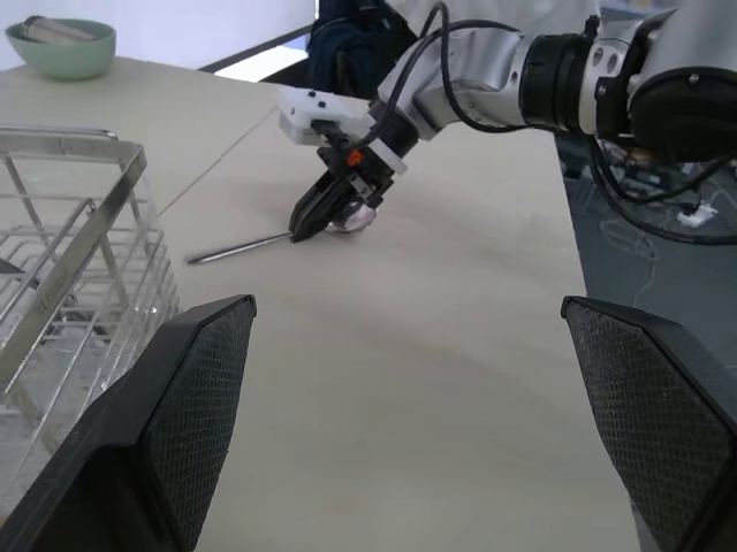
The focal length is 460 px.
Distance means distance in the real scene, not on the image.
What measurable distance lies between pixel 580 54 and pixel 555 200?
246 mm

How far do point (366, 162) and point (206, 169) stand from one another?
204 millimetres

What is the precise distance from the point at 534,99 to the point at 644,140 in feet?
0.24

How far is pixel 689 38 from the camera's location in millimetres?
234

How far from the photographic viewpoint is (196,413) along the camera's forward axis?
0.07 metres

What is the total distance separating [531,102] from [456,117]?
0.206ft

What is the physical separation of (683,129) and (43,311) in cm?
30.7

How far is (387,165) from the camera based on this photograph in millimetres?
358

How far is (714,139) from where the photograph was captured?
24.0 centimetres

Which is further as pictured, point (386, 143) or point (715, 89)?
point (386, 143)

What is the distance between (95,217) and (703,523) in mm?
198

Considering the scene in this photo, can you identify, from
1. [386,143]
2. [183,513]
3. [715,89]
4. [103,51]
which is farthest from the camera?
[103,51]

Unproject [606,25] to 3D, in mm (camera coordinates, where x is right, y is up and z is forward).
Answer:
(147, 155, 277)

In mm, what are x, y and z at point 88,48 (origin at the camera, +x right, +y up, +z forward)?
(-377, 310, 608)

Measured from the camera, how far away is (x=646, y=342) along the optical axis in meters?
0.07

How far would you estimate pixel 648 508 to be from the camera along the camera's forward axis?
72mm

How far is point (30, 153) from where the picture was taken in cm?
21.2

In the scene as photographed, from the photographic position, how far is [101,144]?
0.21 metres

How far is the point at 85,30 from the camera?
656mm

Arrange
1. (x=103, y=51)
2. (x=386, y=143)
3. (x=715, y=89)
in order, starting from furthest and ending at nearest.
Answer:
(x=103, y=51), (x=386, y=143), (x=715, y=89)

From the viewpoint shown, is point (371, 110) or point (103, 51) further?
point (103, 51)

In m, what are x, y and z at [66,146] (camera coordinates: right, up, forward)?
(-0.141, 0.061, 0.211)

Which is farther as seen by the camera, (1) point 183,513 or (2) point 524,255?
(2) point 524,255
